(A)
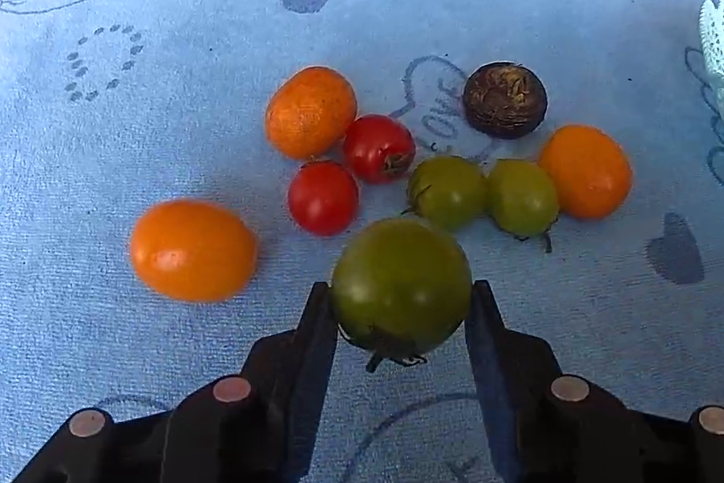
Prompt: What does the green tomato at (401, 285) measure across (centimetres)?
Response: About 3.2 cm

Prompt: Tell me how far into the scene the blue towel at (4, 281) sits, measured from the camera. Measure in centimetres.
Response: About 15.0 cm

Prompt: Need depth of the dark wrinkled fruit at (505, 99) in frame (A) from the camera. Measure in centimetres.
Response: About 21.8 cm

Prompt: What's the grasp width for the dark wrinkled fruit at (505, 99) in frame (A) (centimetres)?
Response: About 4.0 cm

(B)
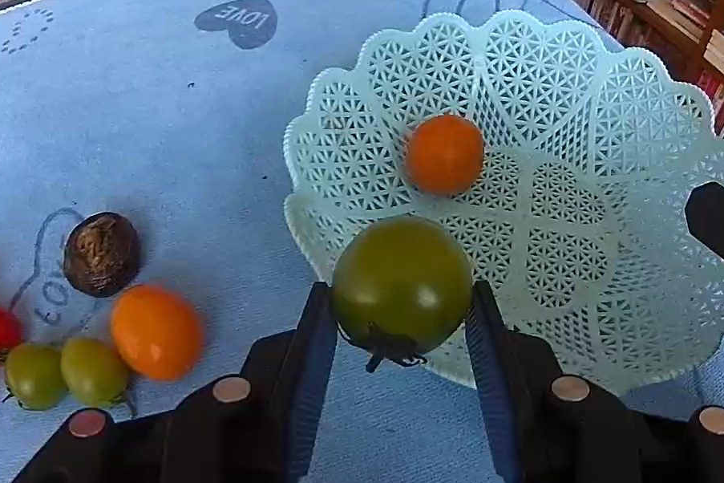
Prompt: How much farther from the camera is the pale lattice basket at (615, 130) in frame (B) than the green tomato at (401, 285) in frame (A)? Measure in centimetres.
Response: 15.6 cm

